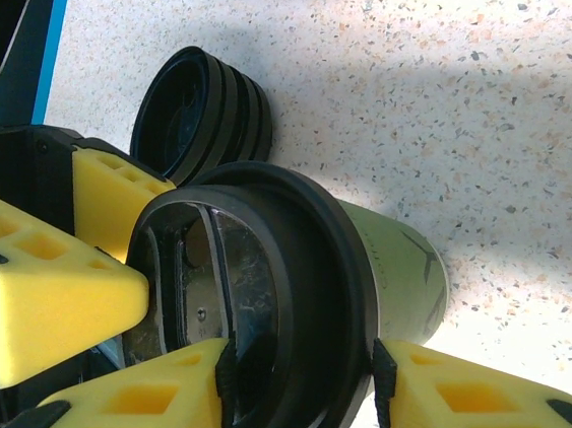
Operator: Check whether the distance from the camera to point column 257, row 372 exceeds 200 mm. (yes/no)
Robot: No
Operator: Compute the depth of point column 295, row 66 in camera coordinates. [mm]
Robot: 254 mm
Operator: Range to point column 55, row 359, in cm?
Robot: 10.5 cm
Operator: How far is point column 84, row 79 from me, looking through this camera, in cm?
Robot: 45.4 cm
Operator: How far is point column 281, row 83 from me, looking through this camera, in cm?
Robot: 26.0 cm
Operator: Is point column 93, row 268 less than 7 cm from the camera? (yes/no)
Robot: No
